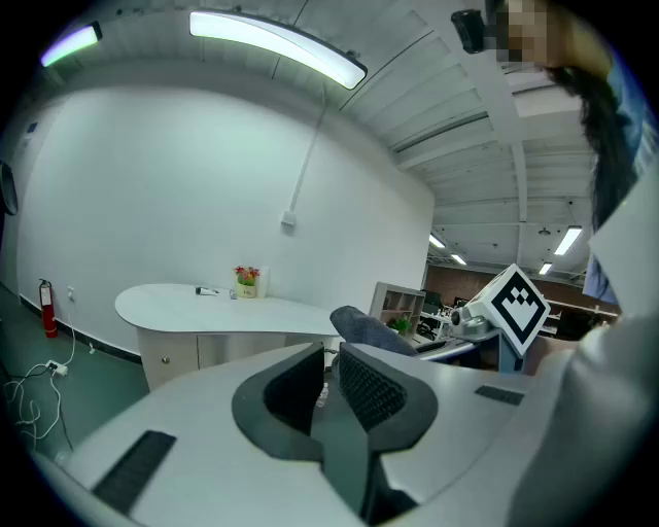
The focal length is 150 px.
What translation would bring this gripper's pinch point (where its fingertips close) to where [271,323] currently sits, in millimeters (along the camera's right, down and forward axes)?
(-289, 213, 565)

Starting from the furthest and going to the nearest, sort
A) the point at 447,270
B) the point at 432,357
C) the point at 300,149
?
the point at 447,270, the point at 300,149, the point at 432,357

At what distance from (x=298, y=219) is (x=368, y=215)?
695mm

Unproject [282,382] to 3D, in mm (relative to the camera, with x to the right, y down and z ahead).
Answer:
(-24, 58, 65)

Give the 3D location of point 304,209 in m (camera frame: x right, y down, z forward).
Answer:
(-0.210, -0.440, 1.143)

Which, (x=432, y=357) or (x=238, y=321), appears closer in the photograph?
(x=432, y=357)

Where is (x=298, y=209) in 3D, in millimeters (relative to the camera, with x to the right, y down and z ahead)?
(-254, -433, 1121)

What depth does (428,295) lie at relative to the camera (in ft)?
11.535

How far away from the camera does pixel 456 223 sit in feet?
8.575

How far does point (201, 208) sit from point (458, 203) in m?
3.245

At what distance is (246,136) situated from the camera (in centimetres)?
85.8

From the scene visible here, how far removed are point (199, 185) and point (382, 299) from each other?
1760 millimetres

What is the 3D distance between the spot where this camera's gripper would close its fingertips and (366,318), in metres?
0.079

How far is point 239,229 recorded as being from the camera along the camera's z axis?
94.5 centimetres

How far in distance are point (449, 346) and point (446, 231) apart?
400.8 cm

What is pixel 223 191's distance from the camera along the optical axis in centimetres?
86.1

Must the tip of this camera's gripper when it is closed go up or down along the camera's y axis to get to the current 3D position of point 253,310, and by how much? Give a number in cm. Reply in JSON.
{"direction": "down", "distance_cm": 17.9}

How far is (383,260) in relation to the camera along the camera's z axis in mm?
1603

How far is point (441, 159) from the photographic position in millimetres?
1398

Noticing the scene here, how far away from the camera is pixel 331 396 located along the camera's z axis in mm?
1111

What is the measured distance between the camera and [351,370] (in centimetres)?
9.0

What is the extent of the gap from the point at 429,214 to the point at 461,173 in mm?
719

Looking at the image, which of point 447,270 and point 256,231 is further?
point 447,270

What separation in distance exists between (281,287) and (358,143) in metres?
1.544

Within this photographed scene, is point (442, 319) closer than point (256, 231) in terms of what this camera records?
No

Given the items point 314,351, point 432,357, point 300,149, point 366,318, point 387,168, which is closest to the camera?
point 314,351

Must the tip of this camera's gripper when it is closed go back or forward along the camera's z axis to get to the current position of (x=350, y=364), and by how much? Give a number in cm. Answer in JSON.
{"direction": "back", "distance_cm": 1.8}
